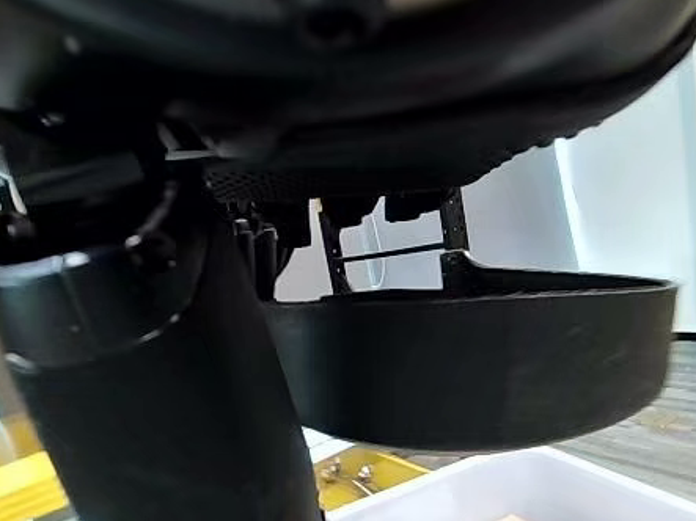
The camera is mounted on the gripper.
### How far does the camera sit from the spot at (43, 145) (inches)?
About 2.5 in

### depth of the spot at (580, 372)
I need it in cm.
About 11.3 cm

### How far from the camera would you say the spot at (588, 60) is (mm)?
About 58 mm

